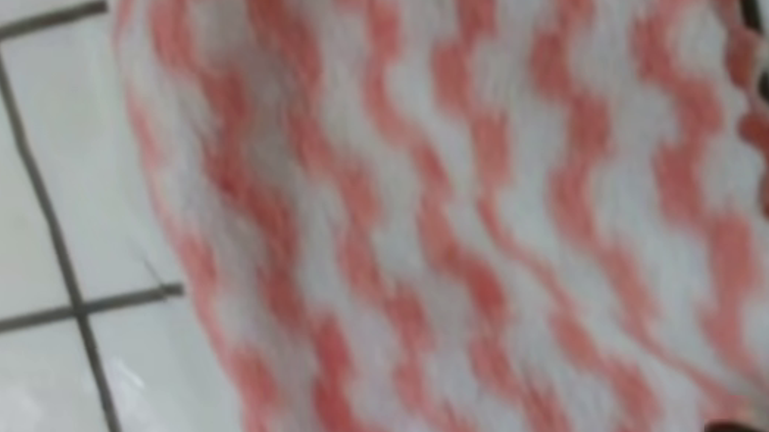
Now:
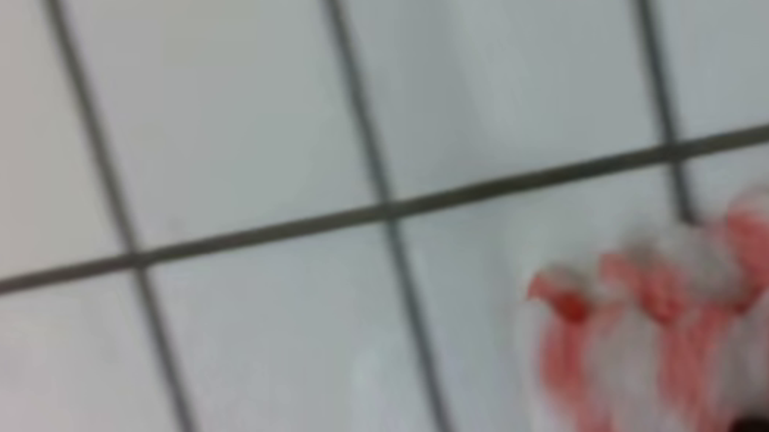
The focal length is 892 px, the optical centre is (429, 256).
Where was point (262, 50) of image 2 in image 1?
out of view
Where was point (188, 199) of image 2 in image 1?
out of view
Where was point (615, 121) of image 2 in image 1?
out of view
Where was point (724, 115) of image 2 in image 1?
out of view
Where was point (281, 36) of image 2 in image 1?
out of view
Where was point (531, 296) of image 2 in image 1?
out of view
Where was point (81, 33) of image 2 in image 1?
out of view
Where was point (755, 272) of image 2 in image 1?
out of view
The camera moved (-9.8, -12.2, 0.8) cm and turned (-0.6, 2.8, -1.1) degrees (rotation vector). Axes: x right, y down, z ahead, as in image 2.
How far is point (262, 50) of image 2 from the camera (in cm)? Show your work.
In image 1: out of view, so can't triangulate
Depth by eye ≈ 12.1 cm
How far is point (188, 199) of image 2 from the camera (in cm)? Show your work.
In image 1: out of view, so can't triangulate
Depth by eye ≈ 12.9 cm
